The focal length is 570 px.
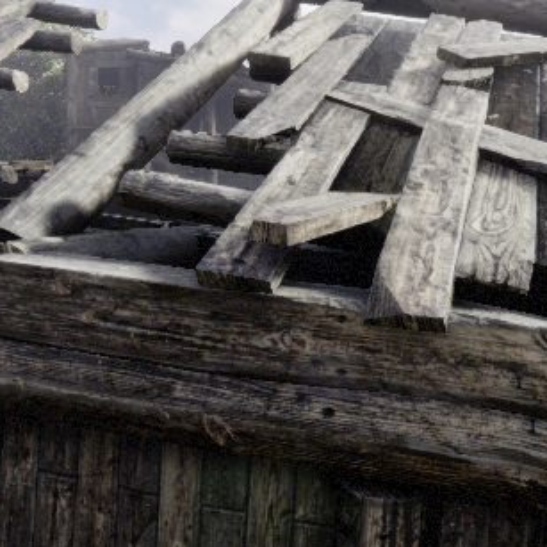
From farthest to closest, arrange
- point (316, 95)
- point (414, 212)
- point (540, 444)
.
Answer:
1. point (316, 95)
2. point (414, 212)
3. point (540, 444)

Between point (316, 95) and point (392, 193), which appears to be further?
point (316, 95)

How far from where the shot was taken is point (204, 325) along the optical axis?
2.86 m

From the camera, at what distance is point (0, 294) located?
3243 millimetres

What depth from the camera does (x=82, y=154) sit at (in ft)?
14.1

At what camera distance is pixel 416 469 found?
2523mm

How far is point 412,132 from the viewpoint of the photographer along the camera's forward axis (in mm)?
3856

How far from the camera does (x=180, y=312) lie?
9.50ft

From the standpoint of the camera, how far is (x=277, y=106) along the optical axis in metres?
4.16

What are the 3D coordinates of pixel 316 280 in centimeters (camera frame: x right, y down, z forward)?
(40, 6, 498)

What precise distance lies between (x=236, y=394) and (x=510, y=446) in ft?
4.27

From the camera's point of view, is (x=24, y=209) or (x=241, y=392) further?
(x=24, y=209)

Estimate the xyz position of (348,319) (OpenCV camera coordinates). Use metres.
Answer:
(0.36, 0.22, 2.63)

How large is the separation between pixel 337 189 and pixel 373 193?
0.21 meters

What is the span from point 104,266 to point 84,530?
4.59ft

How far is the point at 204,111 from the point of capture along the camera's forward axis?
843 inches

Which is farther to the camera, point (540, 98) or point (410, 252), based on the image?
point (540, 98)

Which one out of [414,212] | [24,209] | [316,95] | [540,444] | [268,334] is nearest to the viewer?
[540,444]

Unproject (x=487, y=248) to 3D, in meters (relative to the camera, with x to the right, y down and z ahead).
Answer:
(1.09, -0.13, 2.75)

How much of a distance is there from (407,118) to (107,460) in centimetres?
283

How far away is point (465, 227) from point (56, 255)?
2275mm

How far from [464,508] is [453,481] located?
0.56ft

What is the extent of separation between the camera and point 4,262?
10.5 feet
